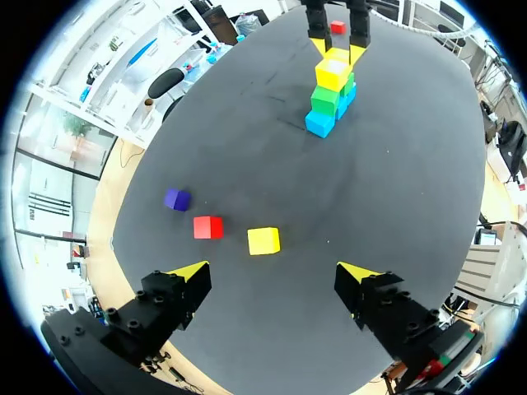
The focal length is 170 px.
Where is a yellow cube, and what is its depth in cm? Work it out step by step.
Position in the image: (263, 241)
Edge pixels: (262, 228), (265, 254)
Size in the image = sqrt((265 - 262)^2 + (254 - 228)^2) = 26 px
Physical size: about 3.0 cm
Distance from the camera = focal length * physical size / size in the image = 170 * 3.0 / 26 = 19.6 cm
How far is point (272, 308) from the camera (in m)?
0.204
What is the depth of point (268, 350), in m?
0.189
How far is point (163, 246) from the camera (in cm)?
27.2
